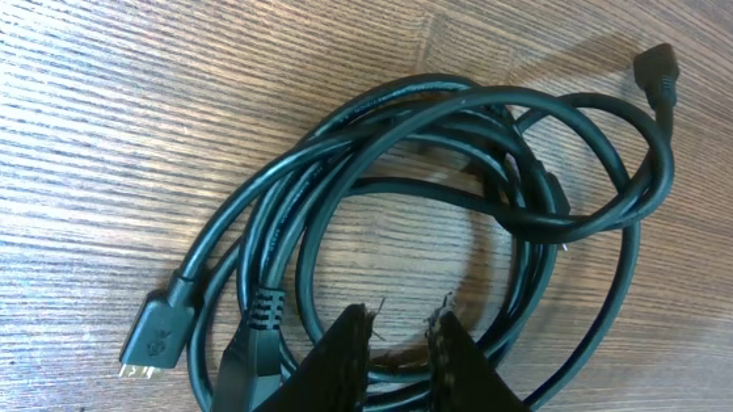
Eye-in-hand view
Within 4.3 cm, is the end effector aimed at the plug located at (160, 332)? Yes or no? No
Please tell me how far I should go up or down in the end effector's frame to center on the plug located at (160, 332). You'd move 22 mm down.
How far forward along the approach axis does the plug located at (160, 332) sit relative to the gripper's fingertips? Close to 19 mm.
